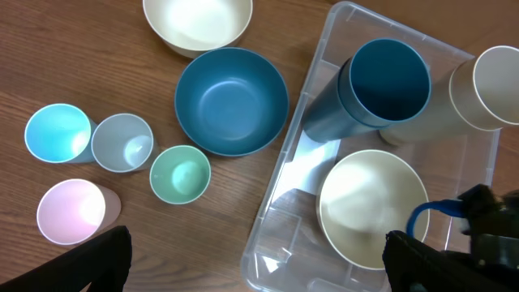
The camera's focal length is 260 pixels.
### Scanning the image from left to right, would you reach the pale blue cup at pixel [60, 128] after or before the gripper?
before

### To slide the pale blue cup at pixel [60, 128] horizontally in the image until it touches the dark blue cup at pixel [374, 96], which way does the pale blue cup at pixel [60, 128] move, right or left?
right

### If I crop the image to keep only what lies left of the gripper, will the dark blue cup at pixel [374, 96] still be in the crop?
no

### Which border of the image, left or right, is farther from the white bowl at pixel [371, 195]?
left

